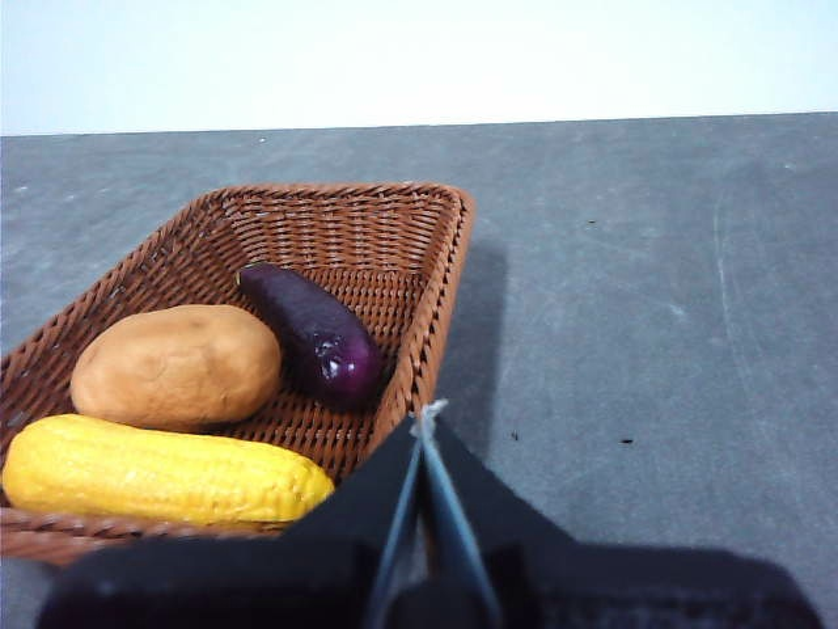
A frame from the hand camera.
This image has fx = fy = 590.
How far should the jaws open to grab the dark purple eggplant at pixel 316,334 (cm)? Answer: 3.7 cm
Depth of the dark purple eggplant at pixel 316,334 from the viewer (cm)? Answer: 28.0 cm
Could you check which is nearer to the camera, the basket at pixel 432,281 or the yellow corn cob at pixel 164,473? Answer: The yellow corn cob
